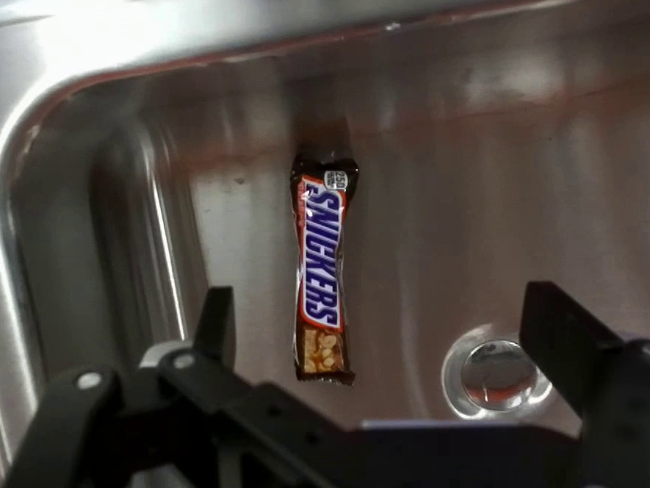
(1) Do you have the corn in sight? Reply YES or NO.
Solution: NO.
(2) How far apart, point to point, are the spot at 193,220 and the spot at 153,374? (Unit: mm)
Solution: Roughly 205 mm.
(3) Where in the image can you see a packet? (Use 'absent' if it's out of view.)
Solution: 322,258
